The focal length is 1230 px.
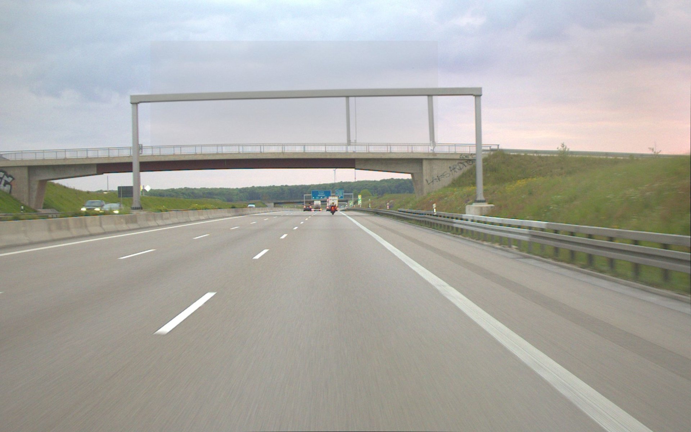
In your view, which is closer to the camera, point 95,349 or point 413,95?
point 95,349

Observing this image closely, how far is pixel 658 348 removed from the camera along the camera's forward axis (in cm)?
1278

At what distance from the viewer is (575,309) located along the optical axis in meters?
17.4

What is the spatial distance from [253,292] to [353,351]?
806cm

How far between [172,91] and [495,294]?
55198 mm

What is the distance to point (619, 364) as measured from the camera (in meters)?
11.5

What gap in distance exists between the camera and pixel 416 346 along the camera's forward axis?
1291 centimetres

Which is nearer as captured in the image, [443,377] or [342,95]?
[443,377]

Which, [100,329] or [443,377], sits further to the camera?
[100,329]

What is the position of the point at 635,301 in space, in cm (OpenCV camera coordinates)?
(446, 136, 1879)

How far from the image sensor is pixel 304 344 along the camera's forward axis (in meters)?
13.0

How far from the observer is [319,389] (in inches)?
392

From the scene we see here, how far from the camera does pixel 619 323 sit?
15358 millimetres

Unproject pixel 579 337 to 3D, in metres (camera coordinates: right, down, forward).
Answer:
(2.64, 1.40, 13.78)

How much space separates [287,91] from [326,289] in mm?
53339

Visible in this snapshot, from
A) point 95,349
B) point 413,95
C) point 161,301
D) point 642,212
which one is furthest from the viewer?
point 413,95

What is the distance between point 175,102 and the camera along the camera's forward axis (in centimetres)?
7309

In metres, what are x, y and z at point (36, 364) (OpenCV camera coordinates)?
(-2.86, 1.41, 11.50)

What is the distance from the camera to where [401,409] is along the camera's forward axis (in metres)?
9.14

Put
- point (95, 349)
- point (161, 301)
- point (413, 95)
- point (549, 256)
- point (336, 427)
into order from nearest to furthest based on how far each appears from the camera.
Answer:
1. point (336, 427)
2. point (95, 349)
3. point (161, 301)
4. point (549, 256)
5. point (413, 95)

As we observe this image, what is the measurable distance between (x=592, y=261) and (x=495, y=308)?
1101cm

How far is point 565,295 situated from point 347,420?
11774 millimetres

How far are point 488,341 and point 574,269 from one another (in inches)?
563
